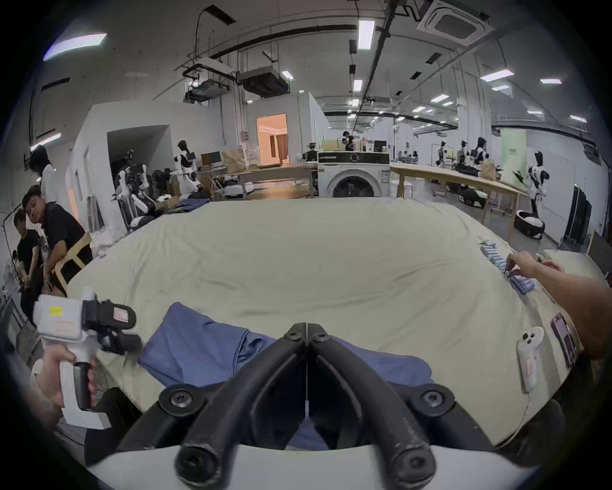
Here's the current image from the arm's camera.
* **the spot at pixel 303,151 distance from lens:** 226.9 in
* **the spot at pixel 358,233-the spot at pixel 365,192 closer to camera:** the spot at pixel 358,233
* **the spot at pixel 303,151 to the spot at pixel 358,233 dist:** 240.1 in
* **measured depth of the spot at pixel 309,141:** 219.7 in
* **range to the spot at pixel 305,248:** 20.8 in
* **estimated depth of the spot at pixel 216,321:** 11.6 in
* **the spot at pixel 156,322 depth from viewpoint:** 10.9 in
